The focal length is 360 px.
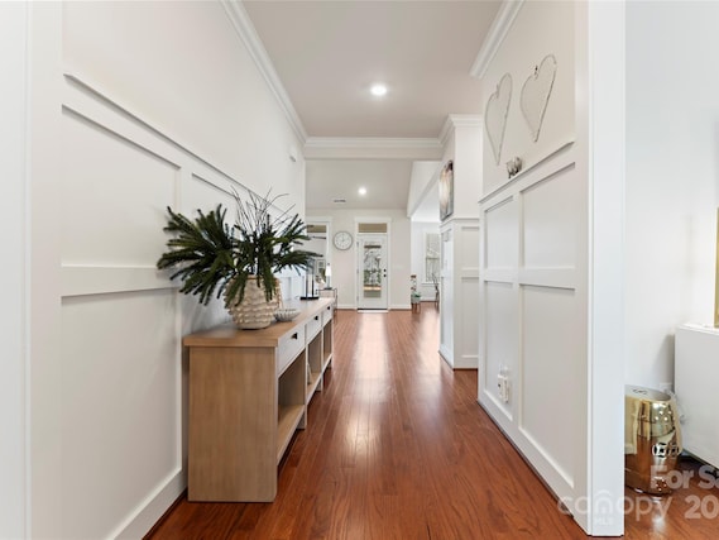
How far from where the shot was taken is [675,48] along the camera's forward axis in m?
1.86

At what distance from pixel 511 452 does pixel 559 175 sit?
1.45 metres

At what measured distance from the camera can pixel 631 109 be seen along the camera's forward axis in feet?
6.17

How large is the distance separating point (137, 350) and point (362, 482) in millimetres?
1102

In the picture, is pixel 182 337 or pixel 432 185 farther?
pixel 432 185

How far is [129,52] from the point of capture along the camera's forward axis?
124 centimetres

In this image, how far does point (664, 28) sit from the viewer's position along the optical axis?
186 cm

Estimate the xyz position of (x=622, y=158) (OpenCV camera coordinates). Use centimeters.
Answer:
(97, -41, 129)

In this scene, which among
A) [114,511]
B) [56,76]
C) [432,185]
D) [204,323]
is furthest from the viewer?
[432,185]

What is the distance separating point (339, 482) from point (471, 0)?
2612 millimetres

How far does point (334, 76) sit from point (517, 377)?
8.40 feet

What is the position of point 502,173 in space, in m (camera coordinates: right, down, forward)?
(0.91, -0.61, 2.26)

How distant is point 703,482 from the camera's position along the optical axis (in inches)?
63.5

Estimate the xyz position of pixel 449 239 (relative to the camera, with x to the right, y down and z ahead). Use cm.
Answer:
(101, -34, 403)

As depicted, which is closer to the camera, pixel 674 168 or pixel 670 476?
pixel 670 476

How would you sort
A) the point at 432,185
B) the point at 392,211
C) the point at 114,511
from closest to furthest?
the point at 114,511 < the point at 432,185 < the point at 392,211

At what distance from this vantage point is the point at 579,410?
4.45ft

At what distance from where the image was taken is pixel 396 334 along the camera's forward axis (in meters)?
5.53

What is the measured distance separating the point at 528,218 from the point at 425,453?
53.4 inches

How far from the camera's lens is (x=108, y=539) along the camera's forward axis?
116cm

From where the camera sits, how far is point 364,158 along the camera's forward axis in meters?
4.43

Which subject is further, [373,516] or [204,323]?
[204,323]

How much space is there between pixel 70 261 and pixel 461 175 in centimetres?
334
